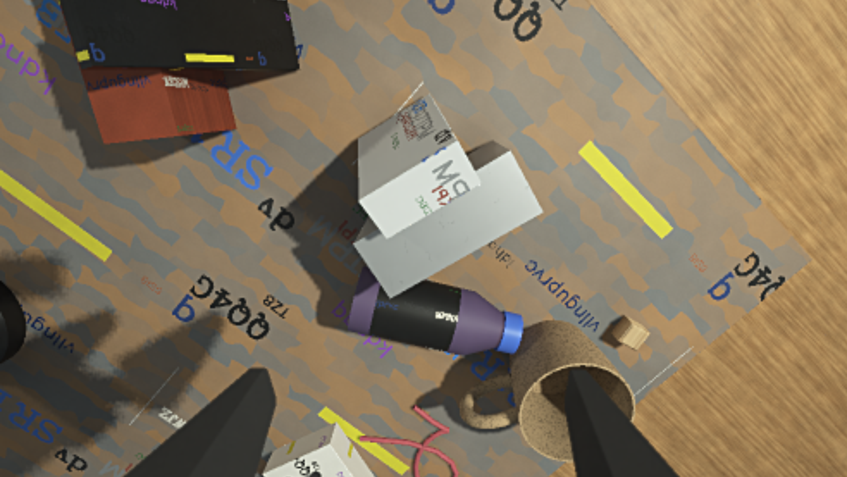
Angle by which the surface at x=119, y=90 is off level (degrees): 0 deg
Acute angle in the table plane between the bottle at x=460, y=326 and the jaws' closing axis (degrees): 15 deg
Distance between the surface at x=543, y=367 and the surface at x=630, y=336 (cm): 9.3 centimetres
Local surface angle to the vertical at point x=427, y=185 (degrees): 74 deg
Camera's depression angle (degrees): 75 deg
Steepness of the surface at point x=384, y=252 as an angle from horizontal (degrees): 0 deg
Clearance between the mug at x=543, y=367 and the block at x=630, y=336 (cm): 1.7 centimetres
